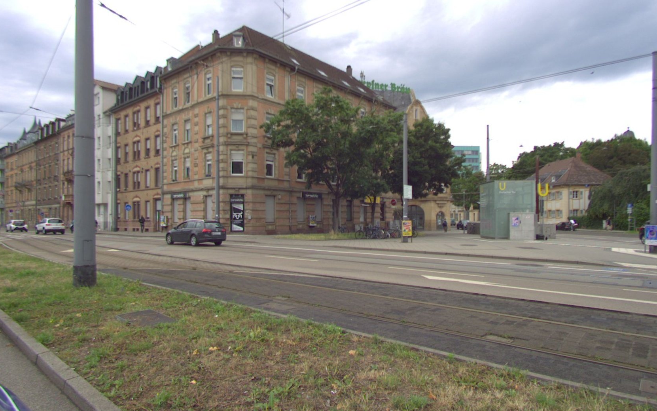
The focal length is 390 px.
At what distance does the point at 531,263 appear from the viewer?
14372mm

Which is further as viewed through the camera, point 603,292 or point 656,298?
point 603,292

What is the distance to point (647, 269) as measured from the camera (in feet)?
41.9

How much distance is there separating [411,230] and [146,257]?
46.7 feet

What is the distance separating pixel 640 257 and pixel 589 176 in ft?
211

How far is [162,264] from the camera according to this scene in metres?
13.4

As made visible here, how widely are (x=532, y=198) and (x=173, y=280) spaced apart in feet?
84.4

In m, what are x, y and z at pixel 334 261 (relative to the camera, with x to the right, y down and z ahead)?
(0.21, 2.01, 14.71)

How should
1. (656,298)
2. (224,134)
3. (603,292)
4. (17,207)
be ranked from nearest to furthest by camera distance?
1. (656,298)
2. (603,292)
3. (224,134)
4. (17,207)

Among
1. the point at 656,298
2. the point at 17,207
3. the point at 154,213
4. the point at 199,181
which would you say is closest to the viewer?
the point at 656,298

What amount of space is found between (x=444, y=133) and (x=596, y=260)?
2584 cm

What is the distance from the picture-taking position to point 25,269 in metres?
10.9

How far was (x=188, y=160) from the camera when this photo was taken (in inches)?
1468

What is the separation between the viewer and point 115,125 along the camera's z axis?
152 ft

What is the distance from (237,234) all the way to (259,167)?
235 inches

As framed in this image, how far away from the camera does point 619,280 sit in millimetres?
9747

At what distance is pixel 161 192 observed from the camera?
1581 inches

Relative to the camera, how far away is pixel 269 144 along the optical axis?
35253mm

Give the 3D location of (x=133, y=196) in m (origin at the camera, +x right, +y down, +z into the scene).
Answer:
(-21.94, -1.03, 44.43)

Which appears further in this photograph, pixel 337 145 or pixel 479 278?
pixel 337 145

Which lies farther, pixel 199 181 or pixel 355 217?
pixel 355 217

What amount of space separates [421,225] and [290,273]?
2025 inches

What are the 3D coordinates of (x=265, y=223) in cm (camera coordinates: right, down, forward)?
(-560, 155, 3476)
